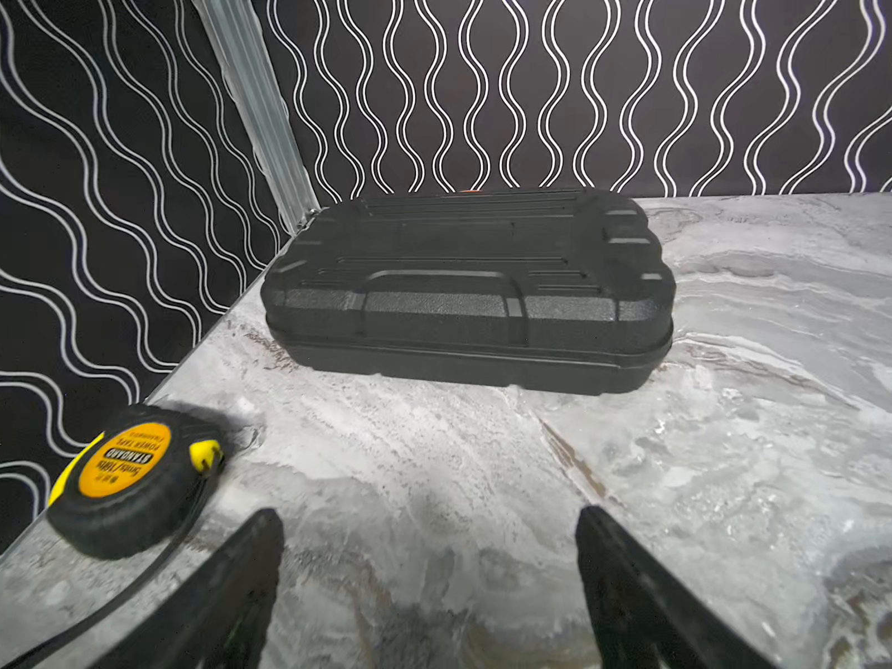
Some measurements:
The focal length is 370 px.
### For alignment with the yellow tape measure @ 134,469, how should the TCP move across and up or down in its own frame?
You'd move 14.9 centimetres to the left and 6.1 centimetres down.

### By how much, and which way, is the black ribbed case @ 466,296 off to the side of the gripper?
Approximately 1.9 centimetres to the right.

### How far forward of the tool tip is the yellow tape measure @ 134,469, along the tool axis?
Looks like 7.3 centimetres.

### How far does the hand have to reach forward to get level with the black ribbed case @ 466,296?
12.2 centimetres forward.

